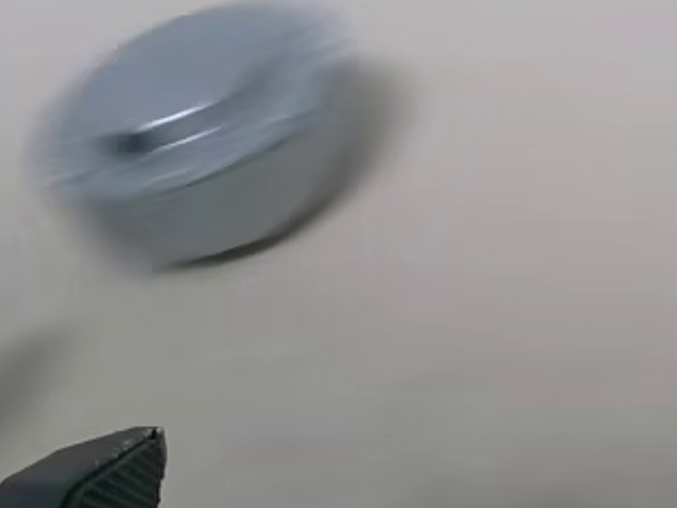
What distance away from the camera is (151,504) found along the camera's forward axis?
0.096 meters

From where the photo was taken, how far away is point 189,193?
0.200 metres

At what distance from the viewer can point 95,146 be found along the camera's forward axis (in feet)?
0.703

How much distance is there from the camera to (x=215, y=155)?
19.9 cm

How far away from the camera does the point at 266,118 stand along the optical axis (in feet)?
0.662

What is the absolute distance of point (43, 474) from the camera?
0.078m
